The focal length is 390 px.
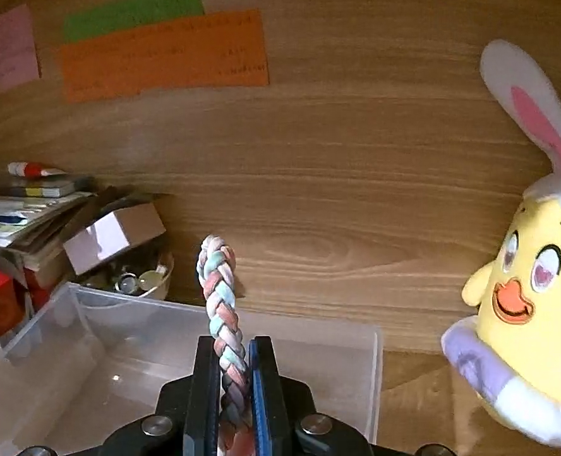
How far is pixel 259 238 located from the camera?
14.50 inches

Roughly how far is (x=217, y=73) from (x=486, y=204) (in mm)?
251

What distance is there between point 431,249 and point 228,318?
0.273 meters

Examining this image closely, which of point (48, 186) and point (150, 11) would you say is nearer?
point (150, 11)

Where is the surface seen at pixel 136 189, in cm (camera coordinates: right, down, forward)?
(-14.3, -4.0, 37.0)

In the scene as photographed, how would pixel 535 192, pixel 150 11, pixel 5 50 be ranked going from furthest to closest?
pixel 5 50 → pixel 150 11 → pixel 535 192

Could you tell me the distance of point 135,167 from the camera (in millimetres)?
359

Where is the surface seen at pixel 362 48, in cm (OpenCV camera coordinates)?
(6.5, -13.5, 27.0)

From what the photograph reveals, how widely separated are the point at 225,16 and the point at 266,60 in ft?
0.164

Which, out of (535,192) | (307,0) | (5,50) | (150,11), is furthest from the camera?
(5,50)

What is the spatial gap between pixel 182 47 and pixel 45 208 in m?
0.184

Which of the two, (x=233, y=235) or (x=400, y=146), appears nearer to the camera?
(x=400, y=146)

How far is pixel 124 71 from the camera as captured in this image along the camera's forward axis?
313mm

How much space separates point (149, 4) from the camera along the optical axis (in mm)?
279

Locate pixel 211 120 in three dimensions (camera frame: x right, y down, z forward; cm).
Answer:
(-5.8, -9.3, 32.3)

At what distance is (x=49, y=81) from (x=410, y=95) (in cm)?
34.1

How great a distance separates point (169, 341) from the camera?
29.2cm

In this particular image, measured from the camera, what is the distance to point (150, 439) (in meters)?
0.067

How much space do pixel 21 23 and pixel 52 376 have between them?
0.354 metres

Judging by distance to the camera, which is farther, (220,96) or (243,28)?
(220,96)

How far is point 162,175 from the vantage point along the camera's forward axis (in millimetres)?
358

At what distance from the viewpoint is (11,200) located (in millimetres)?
311

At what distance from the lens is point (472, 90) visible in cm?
26.4
